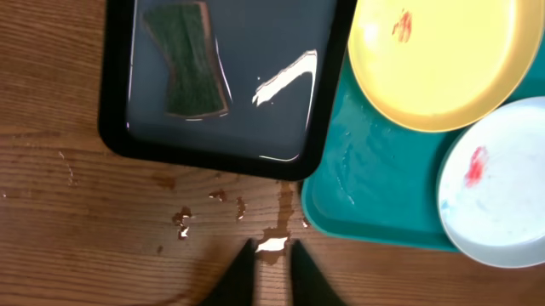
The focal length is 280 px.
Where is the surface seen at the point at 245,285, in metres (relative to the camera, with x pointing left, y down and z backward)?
(0.006, 0.030, -0.063)

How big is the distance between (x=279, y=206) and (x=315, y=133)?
90 millimetres

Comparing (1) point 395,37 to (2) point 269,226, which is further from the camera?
(2) point 269,226

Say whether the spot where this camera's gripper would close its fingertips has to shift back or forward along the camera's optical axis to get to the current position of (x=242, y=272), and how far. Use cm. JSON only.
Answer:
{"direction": "back", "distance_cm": 2.6}

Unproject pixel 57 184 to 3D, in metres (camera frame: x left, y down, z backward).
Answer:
(0.209, 0.030, -0.264)

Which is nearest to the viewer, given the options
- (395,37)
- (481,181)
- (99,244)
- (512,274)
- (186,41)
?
(186,41)

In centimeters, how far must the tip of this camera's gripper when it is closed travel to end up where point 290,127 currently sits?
18.5

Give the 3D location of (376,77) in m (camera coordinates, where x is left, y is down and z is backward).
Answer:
(-0.099, -0.073, -0.264)

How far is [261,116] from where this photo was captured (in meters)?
0.264

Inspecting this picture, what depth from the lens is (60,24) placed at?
0.233 meters

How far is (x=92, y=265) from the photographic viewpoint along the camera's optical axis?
287 millimetres

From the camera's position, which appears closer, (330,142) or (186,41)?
(186,41)

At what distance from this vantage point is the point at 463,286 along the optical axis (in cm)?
35.0

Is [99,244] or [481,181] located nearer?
[99,244]

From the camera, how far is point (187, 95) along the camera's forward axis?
0.230 m

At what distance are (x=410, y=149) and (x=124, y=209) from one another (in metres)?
0.302

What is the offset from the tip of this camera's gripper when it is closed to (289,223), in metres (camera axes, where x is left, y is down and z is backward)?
(-0.019, 0.043, -0.206)

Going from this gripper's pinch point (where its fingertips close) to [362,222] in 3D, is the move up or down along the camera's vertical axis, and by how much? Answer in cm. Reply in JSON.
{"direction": "down", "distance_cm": 4.3}

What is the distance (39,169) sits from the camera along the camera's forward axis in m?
0.259

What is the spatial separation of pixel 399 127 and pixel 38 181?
0.360m

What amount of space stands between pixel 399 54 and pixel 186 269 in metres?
0.311

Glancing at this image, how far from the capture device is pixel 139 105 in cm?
25.0

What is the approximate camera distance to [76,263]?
28.4 centimetres

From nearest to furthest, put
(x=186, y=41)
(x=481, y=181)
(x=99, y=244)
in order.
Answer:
1. (x=186, y=41)
2. (x=99, y=244)
3. (x=481, y=181)

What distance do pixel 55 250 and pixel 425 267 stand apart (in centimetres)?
41.4

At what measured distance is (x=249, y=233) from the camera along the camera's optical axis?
29.8cm

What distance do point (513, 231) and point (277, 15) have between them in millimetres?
361
